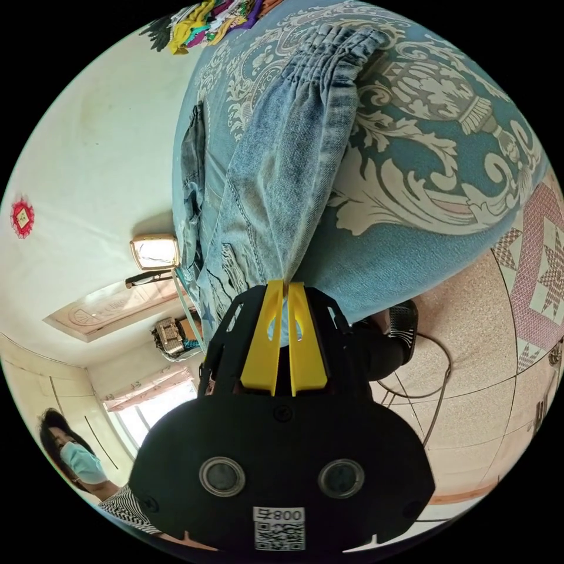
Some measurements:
Q1. Determine whether the surface at column 182, row 358 is positioned at a distance of less than 1 m from the camera. Answer yes or no.
A1. No

Q2. Which is more close to camera, the surface at column 381, row 383 or the surface at column 140, row 271?
A2. The surface at column 381, row 383 is nearer the lens.

Q3. which one is more distant the surface at column 189, row 353 or the surface at column 229, row 387
A3. The surface at column 189, row 353 is the farther one.

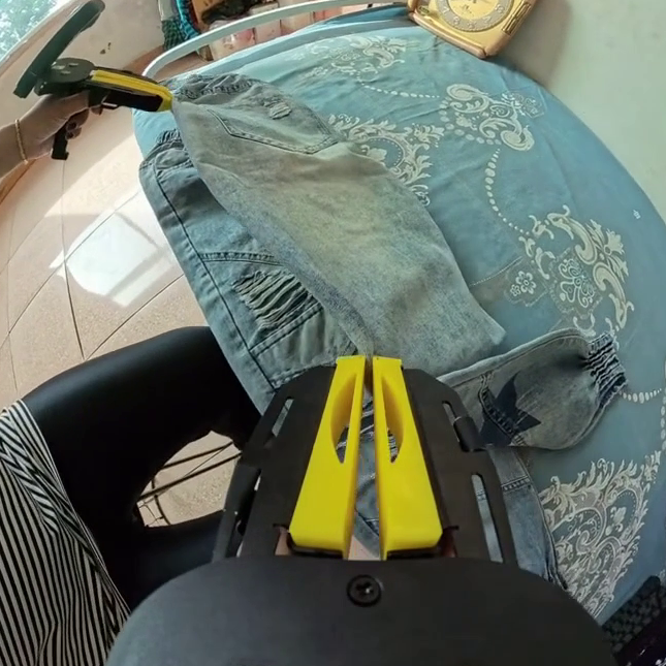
Q4. Determine whether the surface at column 590, row 479 is positioned at a distance of less than 0.2 m from the camera. Answer yes or no.
A4. No

Q5. Which is more close to camera, the surface at column 390, row 125 or the surface at column 613, row 423?
A5. The surface at column 613, row 423 is nearer the lens.

Q6. which one is more distant the surface at column 283, row 505 or the surface at column 309, row 345
A6. The surface at column 309, row 345 is the farther one.

